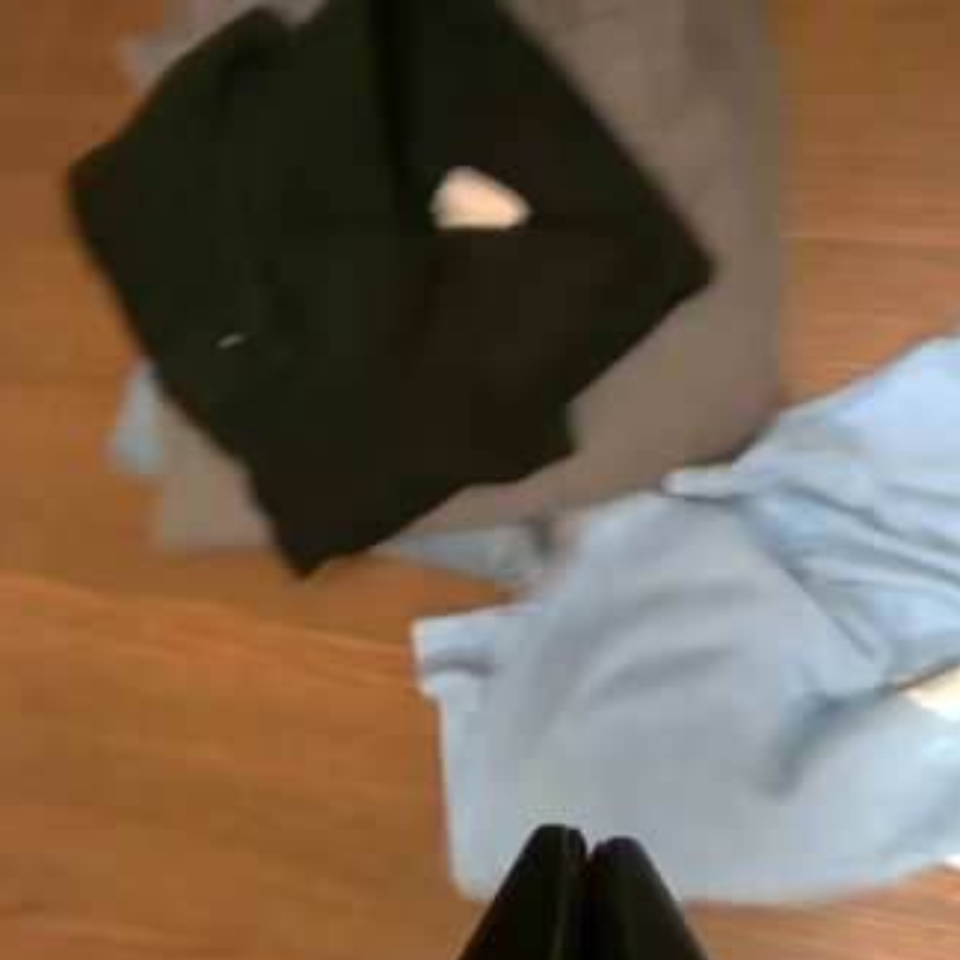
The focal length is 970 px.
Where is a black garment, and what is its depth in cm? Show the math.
Pixel: (374, 345)
Endpoints: (176, 400), (586, 102)
Apparent size = √((586 - 176)² + (400 - 102)²) = 507 px
Physical size ≈ 19.6 cm
Distance from the camera = focal length · physical size / apparent size = 970 · 19.6 / 507 = 37.5 cm
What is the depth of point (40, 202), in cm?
52.3
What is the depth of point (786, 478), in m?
0.434
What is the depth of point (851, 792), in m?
0.418
